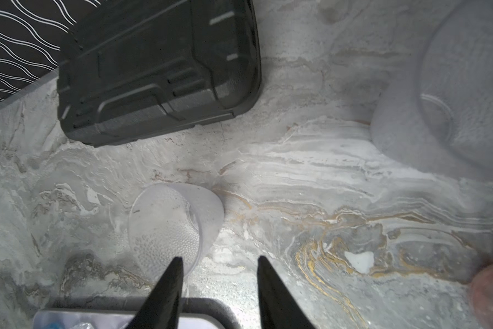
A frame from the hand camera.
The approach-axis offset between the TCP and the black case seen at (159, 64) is 0.128 meters.
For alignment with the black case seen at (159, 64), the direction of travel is left.
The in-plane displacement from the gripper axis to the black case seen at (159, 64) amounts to 0.058 meters to the left and 0.087 meters up.
